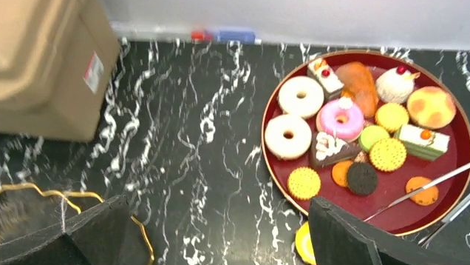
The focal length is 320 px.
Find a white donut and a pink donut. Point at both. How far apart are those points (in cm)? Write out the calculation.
White donut: pixel (288, 130), depth: about 48.1 cm
Pink donut: pixel (340, 115), depth: about 48.5 cm
Gap across the image: about 8.3 cm
Depth gap = 48.5 - 48.1 = 0.4 cm
Distance = sqrt(gap across the image^2 + depth gap^2) = sqrt(8.3^2 + 0.4^2) = 8.3 cm
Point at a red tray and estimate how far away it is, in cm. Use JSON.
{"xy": [408, 217], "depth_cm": 44.7}
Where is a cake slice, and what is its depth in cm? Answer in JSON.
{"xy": [425, 143], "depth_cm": 43.9}
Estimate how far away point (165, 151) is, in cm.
51.8
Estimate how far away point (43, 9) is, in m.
0.379
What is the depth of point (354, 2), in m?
0.498
